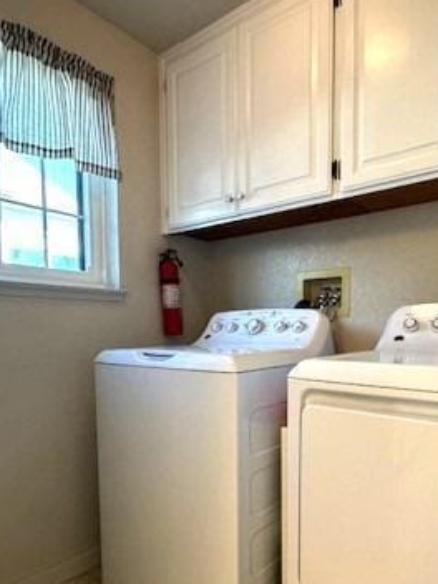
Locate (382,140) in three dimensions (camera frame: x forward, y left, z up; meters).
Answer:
(1.48, -0.57, 0.50)

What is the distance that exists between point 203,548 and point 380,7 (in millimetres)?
1893

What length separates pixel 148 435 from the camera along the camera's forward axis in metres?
1.43

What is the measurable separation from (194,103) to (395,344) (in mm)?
1432

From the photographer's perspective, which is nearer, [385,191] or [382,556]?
[382,556]

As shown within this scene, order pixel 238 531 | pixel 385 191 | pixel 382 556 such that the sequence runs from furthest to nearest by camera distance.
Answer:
pixel 385 191, pixel 238 531, pixel 382 556

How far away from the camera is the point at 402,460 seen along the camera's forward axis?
0.82 metres

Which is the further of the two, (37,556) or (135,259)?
(135,259)

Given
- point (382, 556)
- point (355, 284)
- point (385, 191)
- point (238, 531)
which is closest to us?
point (382, 556)

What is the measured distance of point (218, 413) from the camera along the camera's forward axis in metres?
1.22

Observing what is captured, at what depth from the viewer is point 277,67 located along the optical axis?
1779 mm

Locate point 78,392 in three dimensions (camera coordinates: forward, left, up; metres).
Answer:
(1.82, 0.62, -0.46)

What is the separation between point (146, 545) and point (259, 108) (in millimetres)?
1779

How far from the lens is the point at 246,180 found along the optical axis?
1.85m

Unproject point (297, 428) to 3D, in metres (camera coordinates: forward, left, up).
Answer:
(1.01, -0.21, -0.36)

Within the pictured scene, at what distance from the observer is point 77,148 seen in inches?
74.2

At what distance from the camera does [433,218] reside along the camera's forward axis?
1.66m

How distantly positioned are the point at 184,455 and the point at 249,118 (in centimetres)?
139

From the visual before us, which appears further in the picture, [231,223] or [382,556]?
[231,223]

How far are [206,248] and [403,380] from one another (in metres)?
1.73

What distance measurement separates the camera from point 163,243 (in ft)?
7.30

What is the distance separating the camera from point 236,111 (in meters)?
1.91

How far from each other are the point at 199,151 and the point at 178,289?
0.65 metres
